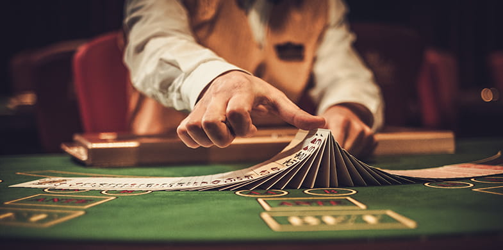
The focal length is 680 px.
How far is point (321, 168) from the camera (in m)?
0.737
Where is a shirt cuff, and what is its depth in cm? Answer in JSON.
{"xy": [204, 79], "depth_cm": 85.0}
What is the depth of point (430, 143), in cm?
105.1
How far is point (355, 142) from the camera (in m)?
0.921
